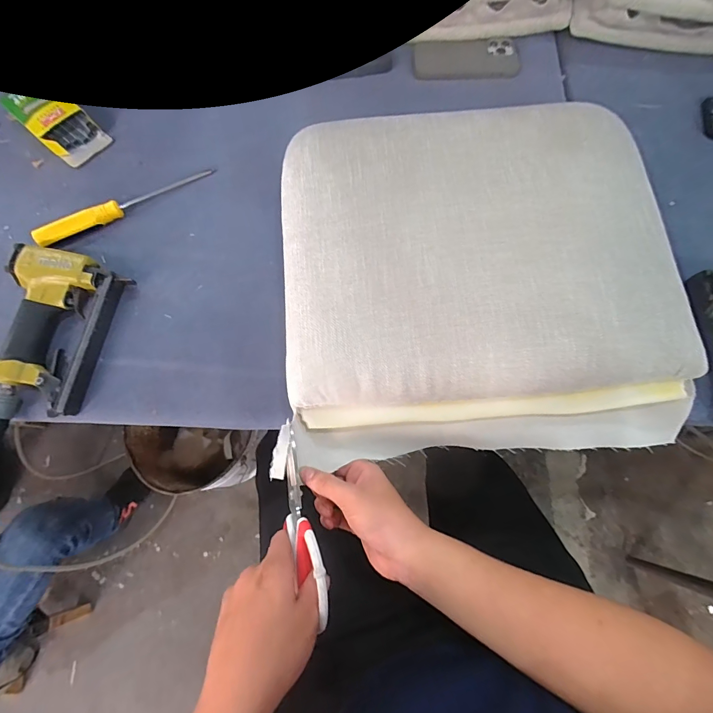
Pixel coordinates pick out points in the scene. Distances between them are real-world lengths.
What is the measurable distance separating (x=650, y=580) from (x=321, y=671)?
1184 millimetres

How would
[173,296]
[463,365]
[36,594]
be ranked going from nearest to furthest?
[463,365] < [173,296] < [36,594]

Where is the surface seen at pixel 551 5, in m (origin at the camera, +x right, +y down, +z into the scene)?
(0.303, -0.547, 0.575)

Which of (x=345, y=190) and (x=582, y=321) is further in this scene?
(x=345, y=190)

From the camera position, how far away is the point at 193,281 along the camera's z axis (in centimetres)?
48.6

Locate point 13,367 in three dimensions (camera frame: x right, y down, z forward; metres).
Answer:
(-0.403, 0.013, 0.434)

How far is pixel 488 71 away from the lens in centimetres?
58.9

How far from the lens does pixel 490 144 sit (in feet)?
1.51

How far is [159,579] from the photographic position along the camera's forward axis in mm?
1093

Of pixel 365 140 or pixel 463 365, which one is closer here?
pixel 463 365

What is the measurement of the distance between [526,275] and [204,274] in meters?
0.40

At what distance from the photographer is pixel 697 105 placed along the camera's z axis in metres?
0.58

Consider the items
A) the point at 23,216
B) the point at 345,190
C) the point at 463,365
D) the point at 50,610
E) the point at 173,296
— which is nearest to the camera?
the point at 463,365

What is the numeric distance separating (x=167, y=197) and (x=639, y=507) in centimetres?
147.4

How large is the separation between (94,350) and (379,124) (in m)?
0.46

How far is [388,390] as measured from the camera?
386 mm

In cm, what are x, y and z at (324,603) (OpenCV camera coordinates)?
(-2.8, 21.8, 32.6)

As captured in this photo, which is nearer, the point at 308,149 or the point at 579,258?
the point at 579,258

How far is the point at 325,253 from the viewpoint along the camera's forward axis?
41.5 centimetres

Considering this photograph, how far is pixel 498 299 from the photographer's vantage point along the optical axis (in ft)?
1.29

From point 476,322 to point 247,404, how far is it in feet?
0.91

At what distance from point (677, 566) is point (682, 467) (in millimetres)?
298

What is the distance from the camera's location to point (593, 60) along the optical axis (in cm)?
61.5
